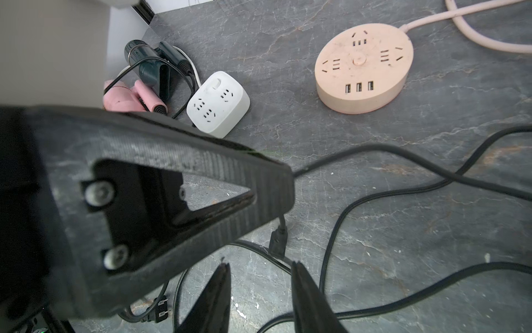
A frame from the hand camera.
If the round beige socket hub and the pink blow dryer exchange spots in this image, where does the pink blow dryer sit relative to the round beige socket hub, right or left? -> Right.
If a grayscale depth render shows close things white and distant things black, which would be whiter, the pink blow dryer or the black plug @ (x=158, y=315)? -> The black plug.
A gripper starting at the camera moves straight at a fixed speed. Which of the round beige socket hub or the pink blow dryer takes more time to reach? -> The pink blow dryer.
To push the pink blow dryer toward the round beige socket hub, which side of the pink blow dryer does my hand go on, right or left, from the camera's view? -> Left.
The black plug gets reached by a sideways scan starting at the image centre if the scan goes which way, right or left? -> Left.
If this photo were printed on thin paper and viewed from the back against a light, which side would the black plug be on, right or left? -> Right.
